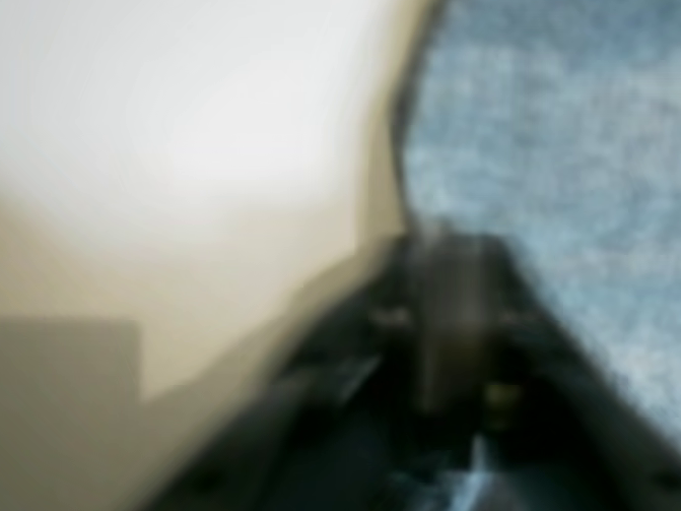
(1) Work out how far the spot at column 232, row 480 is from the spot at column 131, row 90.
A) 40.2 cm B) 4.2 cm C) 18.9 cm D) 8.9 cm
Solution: D) 8.9 cm
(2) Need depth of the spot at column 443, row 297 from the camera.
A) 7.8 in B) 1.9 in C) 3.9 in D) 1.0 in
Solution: C) 3.9 in
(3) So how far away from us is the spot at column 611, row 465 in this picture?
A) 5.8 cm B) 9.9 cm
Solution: A) 5.8 cm
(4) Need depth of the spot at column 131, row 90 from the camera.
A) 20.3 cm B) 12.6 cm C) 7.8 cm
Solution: B) 12.6 cm
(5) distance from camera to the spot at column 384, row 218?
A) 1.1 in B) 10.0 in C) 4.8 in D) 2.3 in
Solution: C) 4.8 in
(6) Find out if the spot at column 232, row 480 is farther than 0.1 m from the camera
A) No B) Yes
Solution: A) No
